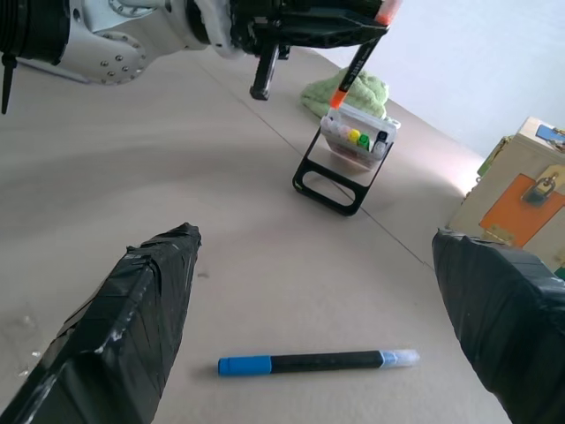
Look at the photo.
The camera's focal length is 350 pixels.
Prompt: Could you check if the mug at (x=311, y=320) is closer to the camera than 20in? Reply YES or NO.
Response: I'd need a view that shows the mug, and this one doesn't.

